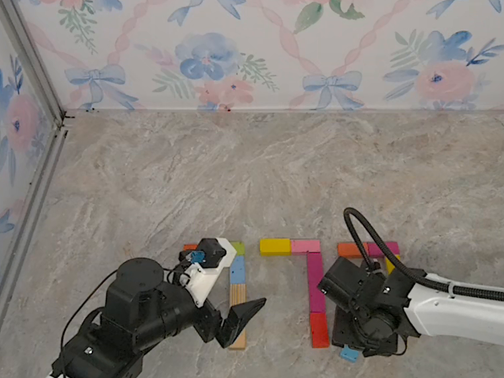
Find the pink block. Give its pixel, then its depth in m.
(299, 246), 0.994 m
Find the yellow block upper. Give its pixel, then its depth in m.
(267, 247), 0.994 m
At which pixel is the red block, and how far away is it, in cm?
(318, 322), 89.6 cm
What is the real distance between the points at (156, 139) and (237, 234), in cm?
33.0
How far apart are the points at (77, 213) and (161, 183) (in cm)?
18.6
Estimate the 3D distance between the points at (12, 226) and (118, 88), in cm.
40.0
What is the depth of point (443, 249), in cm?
100.0
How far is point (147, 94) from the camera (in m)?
1.237
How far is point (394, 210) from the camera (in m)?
1.063
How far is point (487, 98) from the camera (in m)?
1.243
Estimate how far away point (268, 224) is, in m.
1.038
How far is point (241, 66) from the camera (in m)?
1.176
